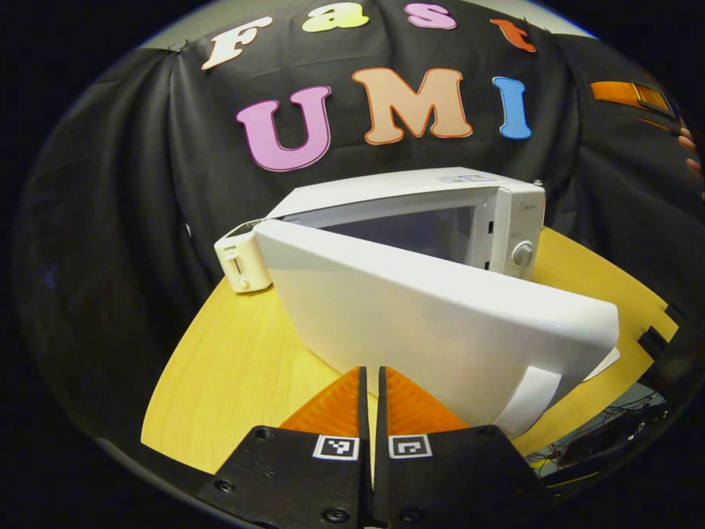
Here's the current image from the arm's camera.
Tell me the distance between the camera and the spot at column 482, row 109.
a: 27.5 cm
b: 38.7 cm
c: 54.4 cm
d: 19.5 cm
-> c
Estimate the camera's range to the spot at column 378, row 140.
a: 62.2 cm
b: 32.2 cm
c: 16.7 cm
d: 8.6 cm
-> a
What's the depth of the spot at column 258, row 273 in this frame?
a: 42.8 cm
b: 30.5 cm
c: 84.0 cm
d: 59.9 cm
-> d
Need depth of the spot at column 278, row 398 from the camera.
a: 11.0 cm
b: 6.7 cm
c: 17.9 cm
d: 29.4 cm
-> d
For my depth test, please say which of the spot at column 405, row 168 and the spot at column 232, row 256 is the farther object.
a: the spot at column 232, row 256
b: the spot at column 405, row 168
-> b
